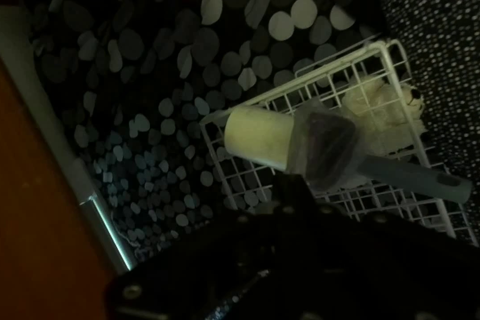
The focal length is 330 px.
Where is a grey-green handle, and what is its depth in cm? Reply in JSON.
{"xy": [427, 181], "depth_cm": 29.3}
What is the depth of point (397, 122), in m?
0.45
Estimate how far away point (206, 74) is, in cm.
79.4
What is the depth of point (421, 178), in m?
0.29
